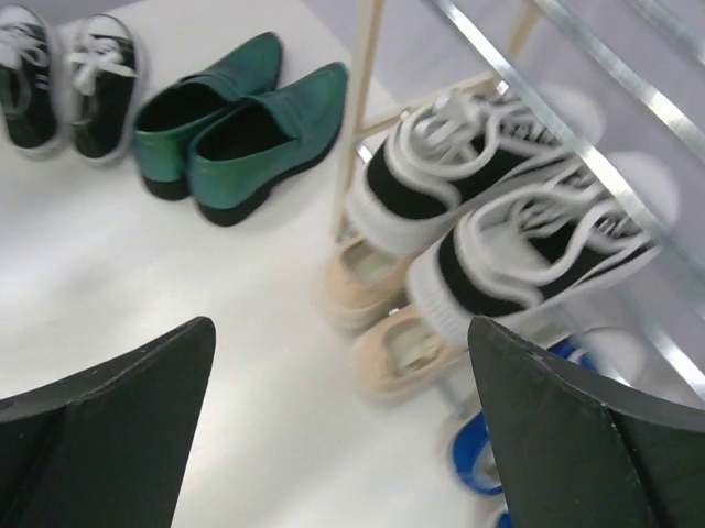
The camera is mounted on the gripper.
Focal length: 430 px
distant one of the surface at (556, 321), the surface at (421, 501) ... the surface at (556, 321)
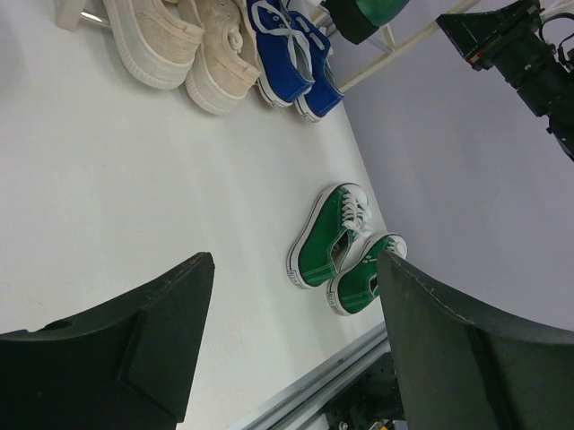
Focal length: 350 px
distant one of the surface at (359, 93), the surface at (442, 95) ... the surface at (359, 93)
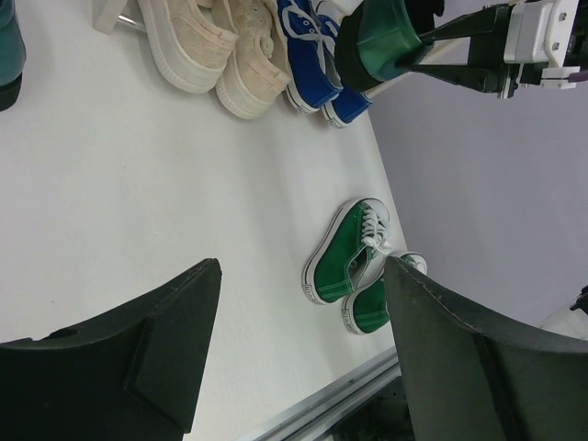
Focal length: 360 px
distant one of the surface at (307, 416), the surface at (510, 173) ... the surface at (510, 173)
